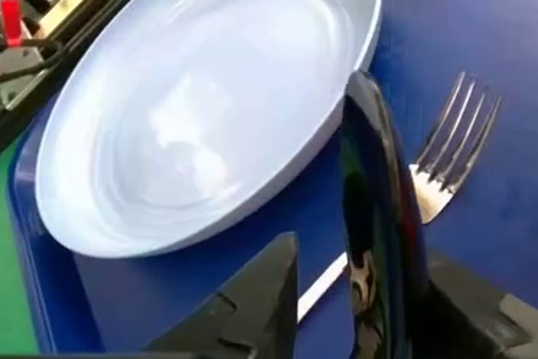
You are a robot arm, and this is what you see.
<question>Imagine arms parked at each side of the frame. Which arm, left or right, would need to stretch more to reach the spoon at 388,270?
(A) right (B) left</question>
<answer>(B) left</answer>
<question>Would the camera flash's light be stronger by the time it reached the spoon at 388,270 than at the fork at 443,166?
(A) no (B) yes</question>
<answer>(B) yes</answer>
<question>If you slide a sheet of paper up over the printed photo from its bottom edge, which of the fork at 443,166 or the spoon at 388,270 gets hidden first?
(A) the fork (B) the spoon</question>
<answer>(B) the spoon</answer>
